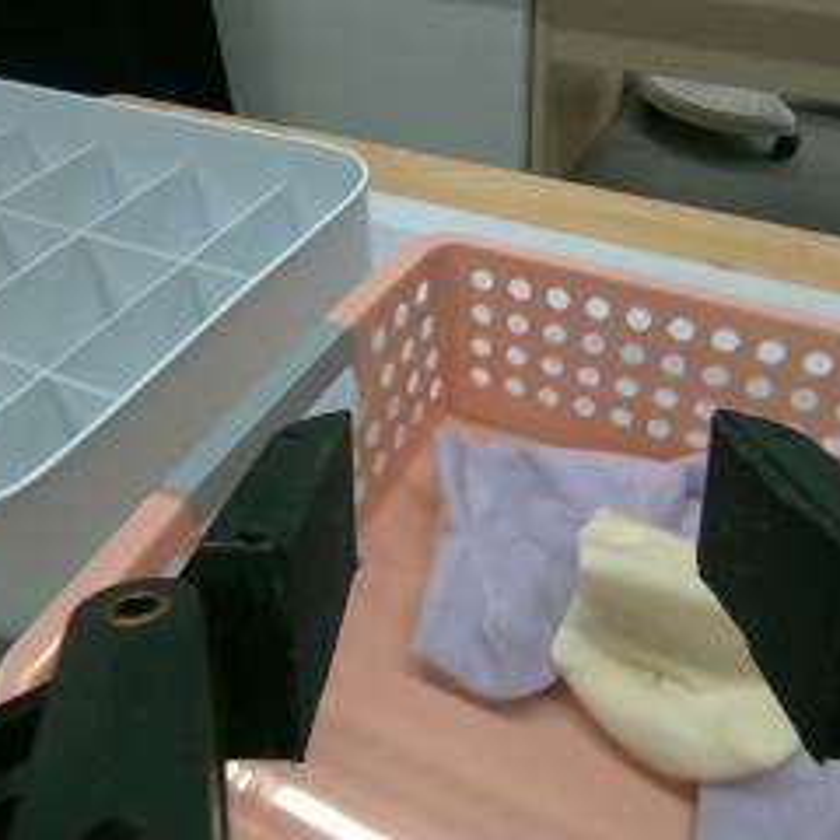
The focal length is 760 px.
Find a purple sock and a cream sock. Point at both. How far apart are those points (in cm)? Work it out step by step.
Purple sock: at (498, 540), depth ≈ 25.7 cm
Cream sock: at (673, 645), depth ≈ 22.8 cm
Gap across the image ≈ 5.8 cm
Depth gap = 25.7 - 22.8 = 2.9 cm
Total distance = √(gap across the image² + depth gap²) = √(5.8² + 2.9²) = 6.5 cm
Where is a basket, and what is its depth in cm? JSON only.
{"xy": [778, 316], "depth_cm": 24.3}
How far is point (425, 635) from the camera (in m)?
0.240
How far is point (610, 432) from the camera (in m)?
0.301
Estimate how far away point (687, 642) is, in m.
0.226
